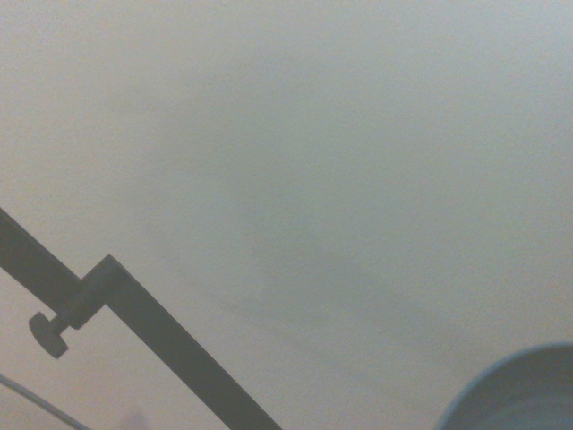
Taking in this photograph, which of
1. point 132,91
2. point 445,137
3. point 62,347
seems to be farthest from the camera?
point 445,137

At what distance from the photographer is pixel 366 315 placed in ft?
1.92

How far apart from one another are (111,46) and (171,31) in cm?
5.5

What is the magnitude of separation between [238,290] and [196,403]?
0.12 m

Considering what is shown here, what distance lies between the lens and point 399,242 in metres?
0.59

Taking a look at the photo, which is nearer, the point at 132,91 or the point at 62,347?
the point at 62,347

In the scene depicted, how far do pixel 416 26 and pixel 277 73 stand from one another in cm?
16.0

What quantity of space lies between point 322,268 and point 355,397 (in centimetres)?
15.0

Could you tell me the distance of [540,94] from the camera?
61.6 centimetres

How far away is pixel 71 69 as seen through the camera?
1.562ft

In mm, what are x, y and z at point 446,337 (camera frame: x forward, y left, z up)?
(615, -183, -131)

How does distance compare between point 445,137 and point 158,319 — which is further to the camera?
point 445,137

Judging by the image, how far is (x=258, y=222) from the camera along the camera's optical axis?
21.29 inches

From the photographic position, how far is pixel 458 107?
58.9 cm

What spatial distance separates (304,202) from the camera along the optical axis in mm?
552

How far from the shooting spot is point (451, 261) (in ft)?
1.99

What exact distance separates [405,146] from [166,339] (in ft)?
1.06

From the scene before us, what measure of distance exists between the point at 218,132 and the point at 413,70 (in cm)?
21.7

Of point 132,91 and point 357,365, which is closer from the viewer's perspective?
point 132,91

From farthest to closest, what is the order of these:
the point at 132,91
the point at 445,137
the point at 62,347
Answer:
1. the point at 445,137
2. the point at 132,91
3. the point at 62,347

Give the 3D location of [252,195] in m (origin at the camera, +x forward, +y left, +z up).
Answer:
(0.536, 0.031, 0.026)

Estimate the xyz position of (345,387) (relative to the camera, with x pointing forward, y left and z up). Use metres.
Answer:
(0.588, -0.066, -0.180)

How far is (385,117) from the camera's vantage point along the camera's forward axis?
1.858 ft
